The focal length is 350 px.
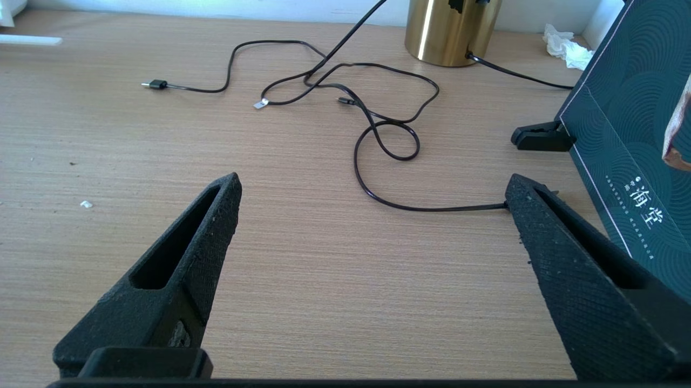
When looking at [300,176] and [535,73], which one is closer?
[300,176]

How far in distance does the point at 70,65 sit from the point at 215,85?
209 millimetres

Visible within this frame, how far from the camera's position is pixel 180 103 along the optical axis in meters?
0.430

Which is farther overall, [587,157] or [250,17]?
[250,17]

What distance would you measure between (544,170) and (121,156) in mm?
461

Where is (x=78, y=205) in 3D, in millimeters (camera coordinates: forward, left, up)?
(332, 260, -9)

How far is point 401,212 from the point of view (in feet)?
1.118

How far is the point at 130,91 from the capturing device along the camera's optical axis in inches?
17.41

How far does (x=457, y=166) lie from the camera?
0.381 meters

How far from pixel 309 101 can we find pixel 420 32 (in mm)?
187

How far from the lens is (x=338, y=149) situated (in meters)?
0.390

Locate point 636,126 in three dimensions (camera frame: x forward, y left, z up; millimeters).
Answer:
(309, -254, 62)

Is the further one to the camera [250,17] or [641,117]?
[250,17]

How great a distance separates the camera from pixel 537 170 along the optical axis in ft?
1.259

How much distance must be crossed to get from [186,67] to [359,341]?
42.6 cm

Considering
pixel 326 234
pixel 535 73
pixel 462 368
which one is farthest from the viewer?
pixel 535 73

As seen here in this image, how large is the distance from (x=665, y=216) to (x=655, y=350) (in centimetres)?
28.9

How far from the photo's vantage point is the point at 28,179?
351 millimetres

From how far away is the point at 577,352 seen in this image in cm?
8.4

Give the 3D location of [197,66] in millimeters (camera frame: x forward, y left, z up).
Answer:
(480, 209, 180)

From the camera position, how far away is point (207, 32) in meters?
0.537

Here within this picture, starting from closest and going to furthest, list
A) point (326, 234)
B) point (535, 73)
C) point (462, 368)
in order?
1. point (462, 368)
2. point (326, 234)
3. point (535, 73)

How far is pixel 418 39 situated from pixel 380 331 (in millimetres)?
399
